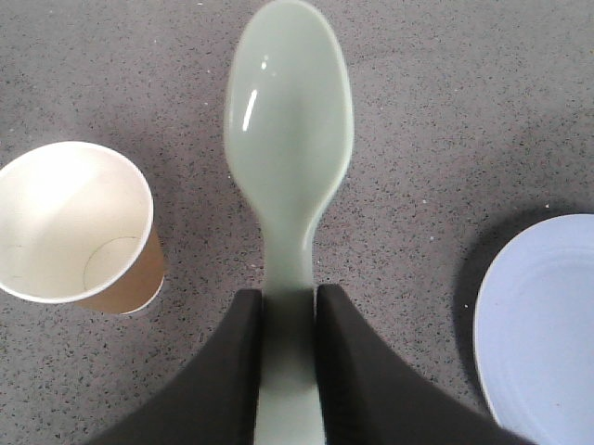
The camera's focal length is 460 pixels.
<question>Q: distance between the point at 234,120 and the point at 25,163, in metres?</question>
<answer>0.153m</answer>
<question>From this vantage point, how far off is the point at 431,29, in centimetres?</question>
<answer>47.7cm</answer>
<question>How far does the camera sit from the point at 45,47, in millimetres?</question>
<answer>435mm</answer>
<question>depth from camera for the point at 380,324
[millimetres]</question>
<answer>349mm</answer>
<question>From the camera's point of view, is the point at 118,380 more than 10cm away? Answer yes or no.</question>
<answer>yes</answer>
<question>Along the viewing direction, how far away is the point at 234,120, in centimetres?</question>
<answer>15.5cm</answer>
